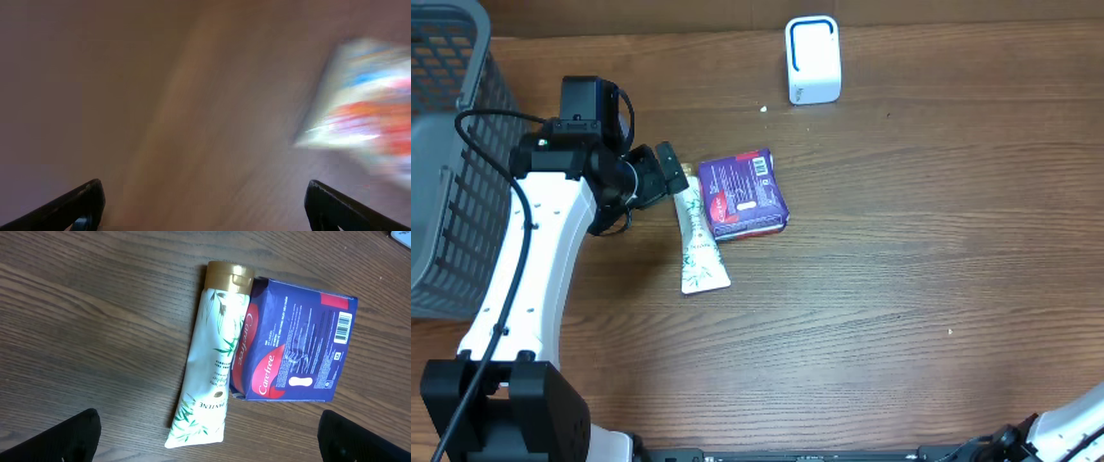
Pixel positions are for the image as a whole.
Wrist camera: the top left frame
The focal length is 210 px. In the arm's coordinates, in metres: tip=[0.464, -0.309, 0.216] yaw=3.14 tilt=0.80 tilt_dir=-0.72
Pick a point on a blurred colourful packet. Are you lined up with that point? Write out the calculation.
Blurred colourful packet: pixel (366, 103)
Spot straight below the gripper: (308, 149)
Error right in the image ≈ 0.062 m
Error up in the image ≈ 0.056 m
Image right, in the arm's axes = (cos(yaw), sin(yaw)) = (cos(3.14), sin(3.14)) = (-1.000, 0.002)
Image up, in the arm's axes = (-sin(yaw), cos(yaw)) = (-0.002, -1.000)
Move = error right * image right + error up * image up = 0.062 * (-1.000, 0.002) + 0.056 * (-0.002, -1.000) = (-0.062, -0.056) m
Target = tip + move = (0.464, -0.309) + (-0.062, -0.056) = (0.402, -0.365) m
Distance to move = sqrt((-0.062)^2 + (-0.056)^2) = 0.084 m
Lined up (within 0.02 m)? 0.084 >= 0.02, so no
